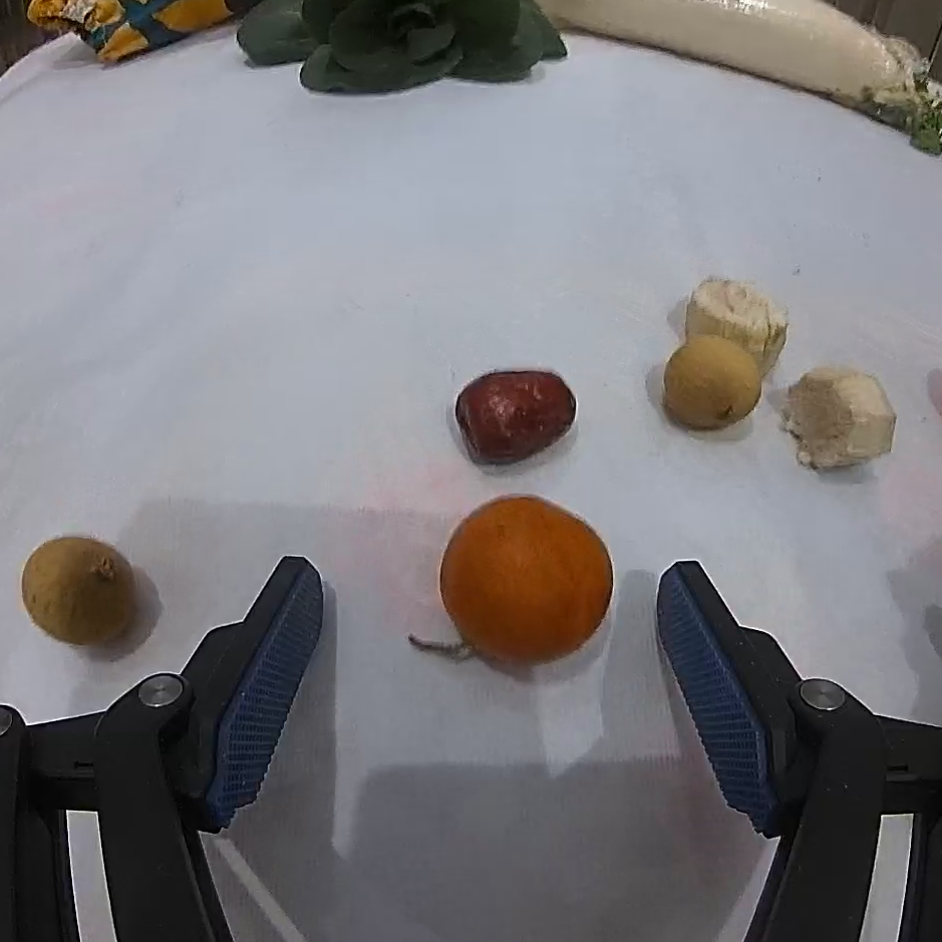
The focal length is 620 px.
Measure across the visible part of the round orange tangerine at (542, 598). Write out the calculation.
Actual span ≈ 3.1 cm
Edge pixels: (441, 558), (602, 622)
Span in the image = sqrt((602 - 441)^2 + (622 - 558)^2) = 173 px
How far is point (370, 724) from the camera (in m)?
0.11
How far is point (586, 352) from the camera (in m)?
0.17
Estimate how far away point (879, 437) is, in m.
0.14
